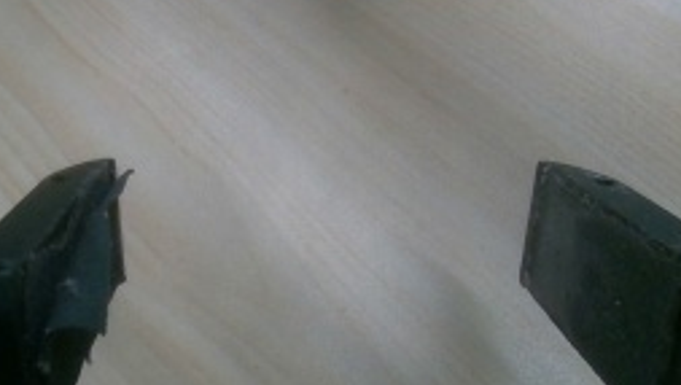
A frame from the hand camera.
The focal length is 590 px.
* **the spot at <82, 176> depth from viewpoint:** 81 millimeters
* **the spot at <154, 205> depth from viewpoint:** 135 millimeters
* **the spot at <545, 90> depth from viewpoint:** 156 millimeters
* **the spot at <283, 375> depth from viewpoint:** 123 millimeters
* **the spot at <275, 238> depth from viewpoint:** 135 millimeters
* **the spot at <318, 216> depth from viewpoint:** 138 millimeters
